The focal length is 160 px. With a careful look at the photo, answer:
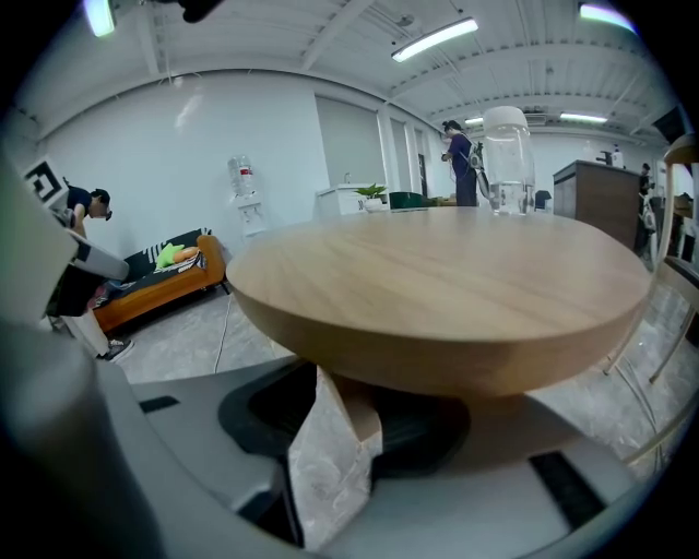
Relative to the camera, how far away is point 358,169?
260.4 cm

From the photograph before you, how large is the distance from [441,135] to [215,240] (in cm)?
637.4

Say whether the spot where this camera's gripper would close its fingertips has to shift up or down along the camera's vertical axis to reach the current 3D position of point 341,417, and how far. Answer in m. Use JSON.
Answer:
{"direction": "down", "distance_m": 0.313}

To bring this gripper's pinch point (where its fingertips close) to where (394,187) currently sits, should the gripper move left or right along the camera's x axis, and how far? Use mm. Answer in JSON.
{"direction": "right", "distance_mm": 981}

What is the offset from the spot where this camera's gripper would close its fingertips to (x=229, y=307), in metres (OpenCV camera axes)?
(-0.836, 0.168, 0.912)

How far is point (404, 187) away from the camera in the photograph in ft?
11.378

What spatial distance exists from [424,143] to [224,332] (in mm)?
5574

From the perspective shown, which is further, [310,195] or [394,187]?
[394,187]

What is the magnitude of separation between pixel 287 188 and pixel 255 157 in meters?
0.554

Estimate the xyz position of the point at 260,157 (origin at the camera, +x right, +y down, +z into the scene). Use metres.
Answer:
(-1.050, -1.426, 1.583)

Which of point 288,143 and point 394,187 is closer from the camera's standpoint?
point 288,143

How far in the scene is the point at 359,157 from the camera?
2560 millimetres

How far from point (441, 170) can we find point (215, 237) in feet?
18.255

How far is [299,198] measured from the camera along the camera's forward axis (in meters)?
2.015

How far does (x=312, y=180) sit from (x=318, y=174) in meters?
0.140

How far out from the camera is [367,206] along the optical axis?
0.511 m

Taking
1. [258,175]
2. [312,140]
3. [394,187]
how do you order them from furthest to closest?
1. [394,187]
2. [312,140]
3. [258,175]

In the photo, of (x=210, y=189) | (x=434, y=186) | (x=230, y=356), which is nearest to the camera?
(x=230, y=356)

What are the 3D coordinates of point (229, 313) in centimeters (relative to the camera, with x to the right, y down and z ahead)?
(-77.0, 24.4, 92.5)

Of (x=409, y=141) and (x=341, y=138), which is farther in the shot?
(x=409, y=141)

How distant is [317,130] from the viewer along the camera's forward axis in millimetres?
1888

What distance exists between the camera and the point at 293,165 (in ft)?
6.056

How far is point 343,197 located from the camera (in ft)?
6.155

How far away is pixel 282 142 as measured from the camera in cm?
167.3

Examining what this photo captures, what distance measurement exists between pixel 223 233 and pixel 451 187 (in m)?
5.888

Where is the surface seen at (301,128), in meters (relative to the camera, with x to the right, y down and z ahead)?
(-0.631, -2.033, 1.756)

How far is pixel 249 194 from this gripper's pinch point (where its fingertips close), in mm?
1925
